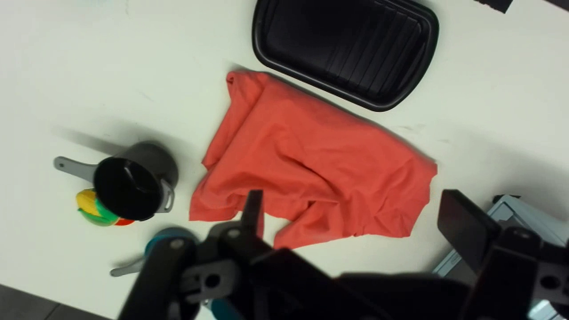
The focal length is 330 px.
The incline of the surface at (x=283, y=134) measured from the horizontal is 4 deg.
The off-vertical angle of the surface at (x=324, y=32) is 89 deg.
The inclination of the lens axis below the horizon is 64 deg.
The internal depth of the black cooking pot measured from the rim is 7.6 centimeters.
